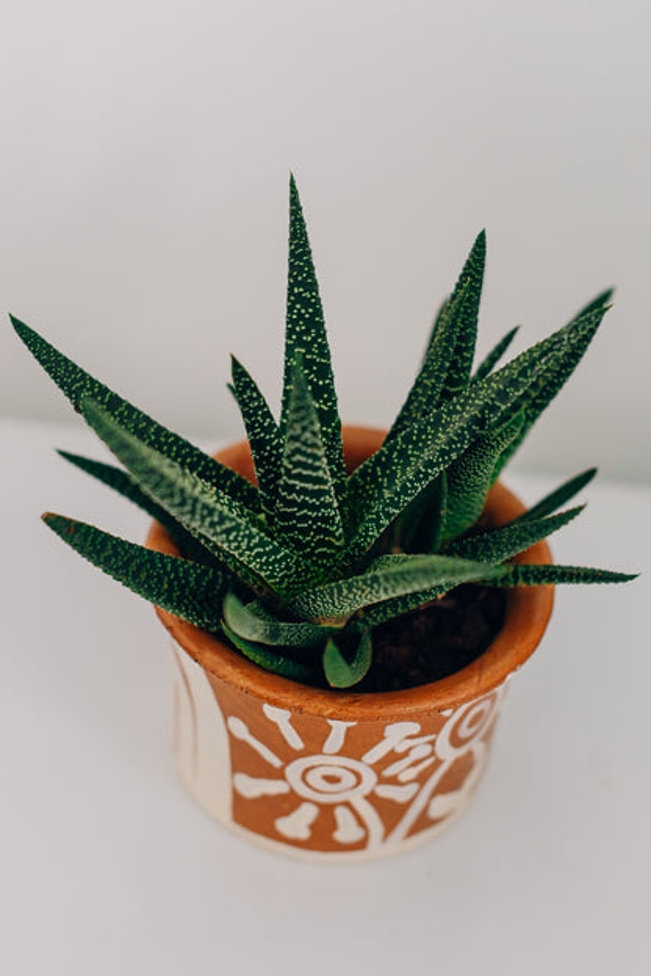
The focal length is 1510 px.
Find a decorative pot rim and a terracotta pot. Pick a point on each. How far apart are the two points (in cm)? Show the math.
Decorative pot rim: at (382, 702), depth ≈ 32.4 cm
Terracotta pot: at (341, 735), depth ≈ 33.2 cm
Difference in the image plane ≈ 1.2 cm
Depth difference = 33.2 - 32.4 = 0.8 cm
Distance = √(difference in the image plane² + depth difference²) = √(1.2² + 0.8²) = 1.4 cm
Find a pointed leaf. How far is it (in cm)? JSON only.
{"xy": [309, 337], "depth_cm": 31.3}
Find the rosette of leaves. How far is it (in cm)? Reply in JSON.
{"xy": [323, 514], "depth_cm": 31.1}
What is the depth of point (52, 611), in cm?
42.9
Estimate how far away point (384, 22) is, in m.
0.41
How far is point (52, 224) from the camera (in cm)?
44.6
